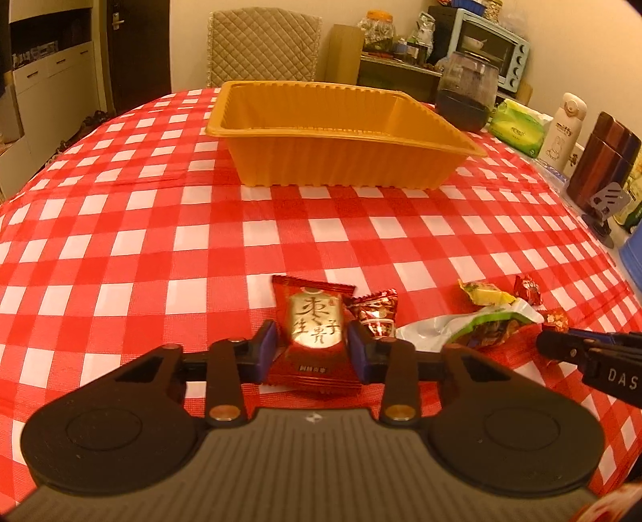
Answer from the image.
| point column 501, row 38 camera range (centimetres) | 88.8 |
| point column 266, row 93 camera range (centimetres) | 36.7 |
| point column 280, row 59 camera range (centimetres) | 98.1 |
| point column 511, row 360 camera range (centimetres) | 17.2 |
| point column 213, row 16 camera range (centimetres) | 79.4 |
| point column 488, row 192 camera range (centimetres) | 34.0 |
| point column 230, row 102 depth estimate (centimetres) | 31.2 |
| point-to-point distance point column 280, row 59–point column 511, row 360 (centimetres) | 118.9 |
